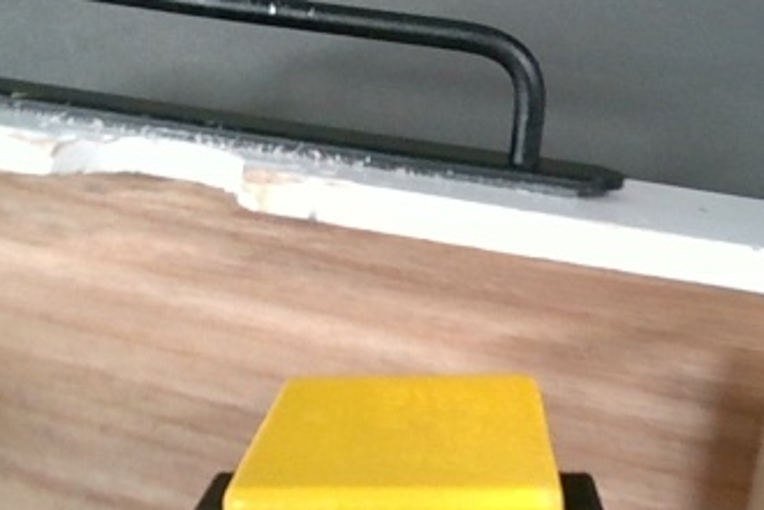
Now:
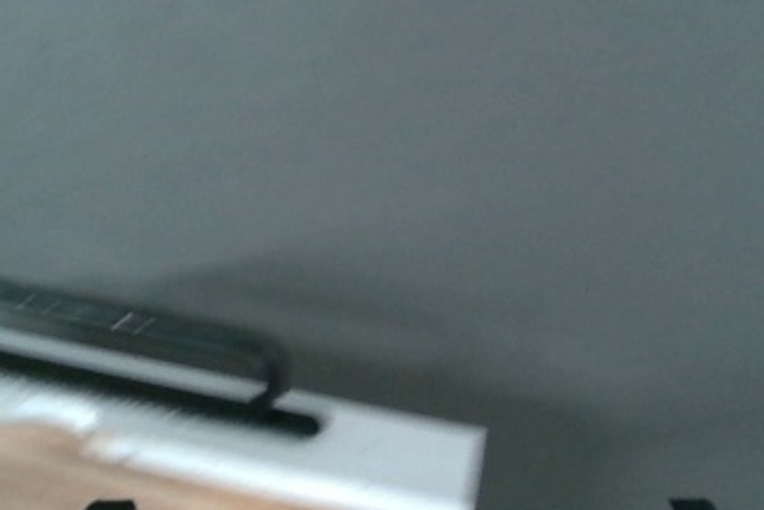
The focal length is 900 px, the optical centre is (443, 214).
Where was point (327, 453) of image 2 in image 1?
[643, 212]
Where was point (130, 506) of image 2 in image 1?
on the gripper
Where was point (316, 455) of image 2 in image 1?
[627, 213]
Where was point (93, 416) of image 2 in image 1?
[235, 156]
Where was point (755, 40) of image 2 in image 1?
out of view
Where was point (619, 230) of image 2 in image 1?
out of view
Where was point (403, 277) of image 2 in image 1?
[621, 41]
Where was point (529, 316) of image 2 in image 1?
out of view
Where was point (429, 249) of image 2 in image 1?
out of view
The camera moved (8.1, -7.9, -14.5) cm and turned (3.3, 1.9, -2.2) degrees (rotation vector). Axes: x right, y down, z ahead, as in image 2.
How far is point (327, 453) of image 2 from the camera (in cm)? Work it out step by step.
In image 1: (643, 212)
Lens distortion: small
Corrected for the turn = (643, 212) rotated by (-3.3, -1.9, 2.2) degrees = (611, 271)
Parallax in x = 611 - 327 = 284 px
Pixels from centre = 611 - 443 = 168 px
Depth = (focal length * move right - pixels from centre * move ahead) / parallax = (900 * 8.1 - 168 * (-14.5)) / 284 = (7290 - (-2436)) / 284 = 9726 / 284 = 34.2 cm
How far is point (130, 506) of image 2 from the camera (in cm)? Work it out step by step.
In image 1: it moves with the camera, so can't triangulate
Depth by eye: about 15.3 cm
